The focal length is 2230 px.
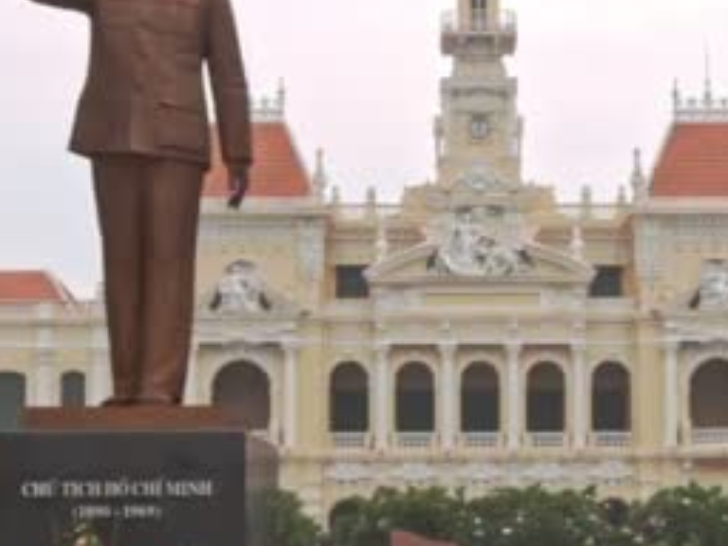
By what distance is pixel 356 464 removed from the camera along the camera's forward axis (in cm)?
7208

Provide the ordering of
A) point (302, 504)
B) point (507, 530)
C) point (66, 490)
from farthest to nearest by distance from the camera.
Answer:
point (302, 504) > point (507, 530) > point (66, 490)

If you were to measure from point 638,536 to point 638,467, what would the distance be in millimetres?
12549

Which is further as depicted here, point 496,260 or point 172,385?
point 496,260

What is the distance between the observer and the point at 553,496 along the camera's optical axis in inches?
2302

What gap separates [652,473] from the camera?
71.1 metres

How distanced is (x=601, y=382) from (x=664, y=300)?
367cm

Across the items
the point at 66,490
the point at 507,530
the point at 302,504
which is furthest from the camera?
the point at 302,504

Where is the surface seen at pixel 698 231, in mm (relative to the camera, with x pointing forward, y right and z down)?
(74053, 11135, -1381)

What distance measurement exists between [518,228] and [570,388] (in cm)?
571

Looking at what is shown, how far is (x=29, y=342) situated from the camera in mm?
75028

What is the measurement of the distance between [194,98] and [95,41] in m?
0.69

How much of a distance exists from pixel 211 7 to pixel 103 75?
820 mm

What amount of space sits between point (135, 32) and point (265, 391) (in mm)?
60927

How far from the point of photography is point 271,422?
242ft

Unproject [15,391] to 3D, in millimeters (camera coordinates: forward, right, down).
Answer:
(75321, -11652, 3960)

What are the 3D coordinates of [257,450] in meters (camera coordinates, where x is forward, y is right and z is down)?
(13.62, -0.65, 1.08)

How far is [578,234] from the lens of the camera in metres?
75.4

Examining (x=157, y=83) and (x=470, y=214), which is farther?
(x=470, y=214)

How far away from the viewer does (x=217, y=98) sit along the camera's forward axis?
14.0 meters

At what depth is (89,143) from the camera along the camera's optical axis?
44.7 ft

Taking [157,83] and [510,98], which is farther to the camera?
[510,98]

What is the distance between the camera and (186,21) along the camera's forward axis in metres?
13.8
